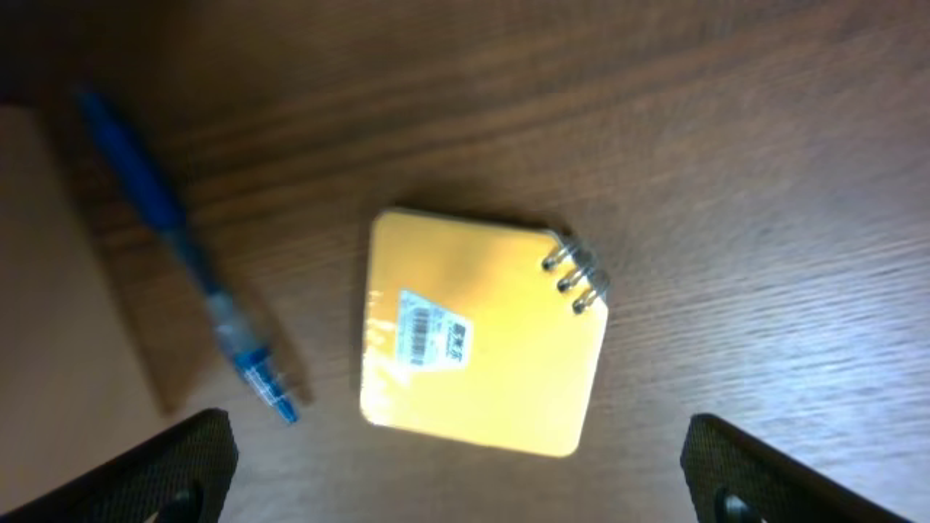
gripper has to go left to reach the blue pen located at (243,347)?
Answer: yes
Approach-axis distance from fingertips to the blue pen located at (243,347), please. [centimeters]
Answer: Still 7.7 centimeters.
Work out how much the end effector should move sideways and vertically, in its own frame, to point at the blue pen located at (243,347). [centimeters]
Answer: Move the gripper 8.4 centimeters left and 3.4 centimeters down.
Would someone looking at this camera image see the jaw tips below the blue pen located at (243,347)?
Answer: Yes.
